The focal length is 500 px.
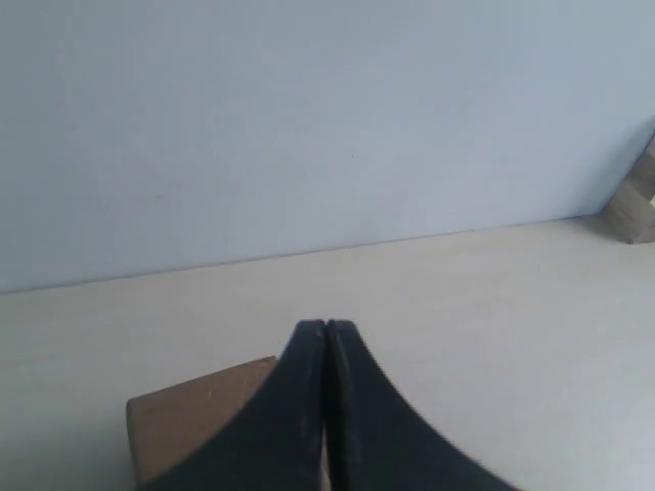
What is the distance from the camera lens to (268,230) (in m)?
0.67

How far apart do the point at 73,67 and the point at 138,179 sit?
13.9 cm

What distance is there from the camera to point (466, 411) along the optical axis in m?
0.58

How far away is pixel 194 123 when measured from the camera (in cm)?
51.8

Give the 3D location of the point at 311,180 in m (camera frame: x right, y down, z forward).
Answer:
(-0.018, -0.053, 0.632)

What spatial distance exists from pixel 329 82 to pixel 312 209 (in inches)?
7.51

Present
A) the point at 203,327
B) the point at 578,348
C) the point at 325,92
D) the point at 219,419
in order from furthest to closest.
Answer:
the point at 578,348, the point at 203,327, the point at 325,92, the point at 219,419

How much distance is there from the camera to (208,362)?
1.893 feet

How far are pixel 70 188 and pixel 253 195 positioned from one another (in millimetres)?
199

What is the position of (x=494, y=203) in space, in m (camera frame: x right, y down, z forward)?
(0.267, -0.031, 0.798)

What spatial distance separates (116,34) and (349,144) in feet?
0.92

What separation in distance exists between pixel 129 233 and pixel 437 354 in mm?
404

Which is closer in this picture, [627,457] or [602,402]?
[627,457]

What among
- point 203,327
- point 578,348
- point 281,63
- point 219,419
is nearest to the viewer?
point 219,419

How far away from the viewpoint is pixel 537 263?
0.80 m

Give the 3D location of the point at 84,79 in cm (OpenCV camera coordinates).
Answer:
(-21.3, -12.7, 45.0)

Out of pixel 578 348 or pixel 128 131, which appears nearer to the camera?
pixel 128 131

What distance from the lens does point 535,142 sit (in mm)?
723

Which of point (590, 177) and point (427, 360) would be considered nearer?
point (427, 360)

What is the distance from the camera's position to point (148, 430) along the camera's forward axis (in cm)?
40.8

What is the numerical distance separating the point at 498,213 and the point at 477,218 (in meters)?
0.04

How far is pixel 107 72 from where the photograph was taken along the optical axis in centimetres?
45.2

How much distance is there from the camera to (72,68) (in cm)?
43.9
